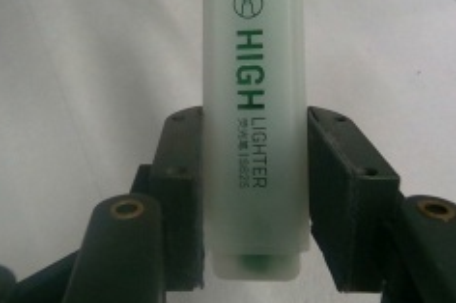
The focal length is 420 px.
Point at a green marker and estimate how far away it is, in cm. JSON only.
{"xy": [256, 203], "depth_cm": 8.1}
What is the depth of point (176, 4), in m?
0.206
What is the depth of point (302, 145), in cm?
8.5
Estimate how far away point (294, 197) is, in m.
0.082
